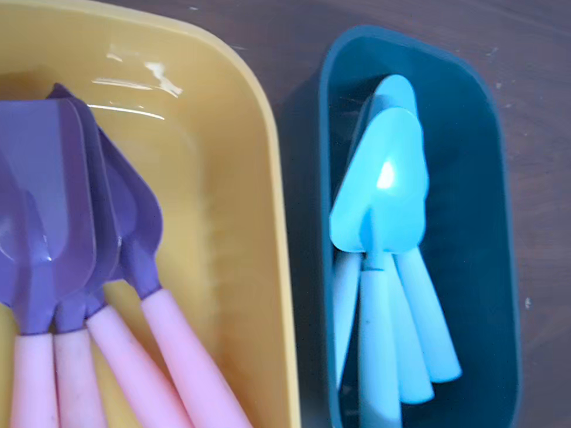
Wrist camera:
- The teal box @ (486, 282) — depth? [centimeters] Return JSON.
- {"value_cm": 33.9}
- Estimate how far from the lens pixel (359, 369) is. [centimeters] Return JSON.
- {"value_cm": 28.7}
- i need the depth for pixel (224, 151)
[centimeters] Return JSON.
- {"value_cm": 23.9}
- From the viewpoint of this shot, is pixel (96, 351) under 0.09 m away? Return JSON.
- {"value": false}
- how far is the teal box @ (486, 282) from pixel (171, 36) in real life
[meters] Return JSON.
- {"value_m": 0.284}
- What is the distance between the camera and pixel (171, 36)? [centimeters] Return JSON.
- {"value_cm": 18.8}
